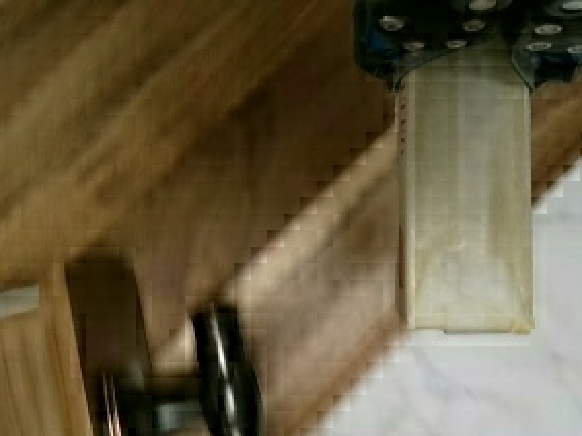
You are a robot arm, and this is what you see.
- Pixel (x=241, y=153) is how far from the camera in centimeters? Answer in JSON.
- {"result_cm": 37}
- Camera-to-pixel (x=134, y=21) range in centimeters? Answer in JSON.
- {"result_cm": 38}
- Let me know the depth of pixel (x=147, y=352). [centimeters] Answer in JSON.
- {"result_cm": 36}
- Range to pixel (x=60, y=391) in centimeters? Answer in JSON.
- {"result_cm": 28}
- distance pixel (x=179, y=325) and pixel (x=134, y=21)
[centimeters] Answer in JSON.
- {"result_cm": 18}
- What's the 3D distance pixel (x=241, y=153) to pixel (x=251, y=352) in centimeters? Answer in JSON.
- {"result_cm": 12}
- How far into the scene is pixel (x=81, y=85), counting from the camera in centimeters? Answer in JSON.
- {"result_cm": 38}
